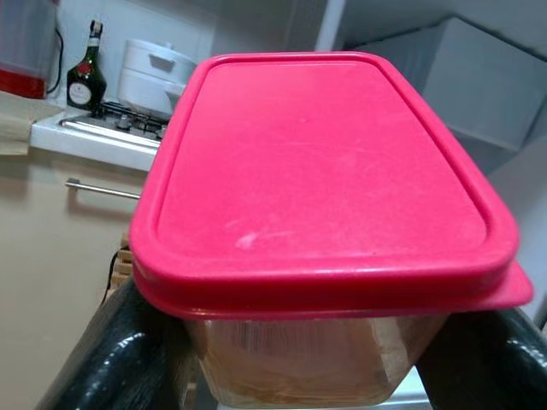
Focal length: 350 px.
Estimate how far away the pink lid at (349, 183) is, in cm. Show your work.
Actual span ≈ 5.8 cm
Opposite edges: (144, 189), (486, 180)
Apparent span = √((486 - 144)² + (189 - 180)²) = 342 px
Depth = focal length · actual span / apparent span = 350 · 5.8 / 342 = 5.9 cm
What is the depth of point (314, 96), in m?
0.079
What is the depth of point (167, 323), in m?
0.061
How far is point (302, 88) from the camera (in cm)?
8.2
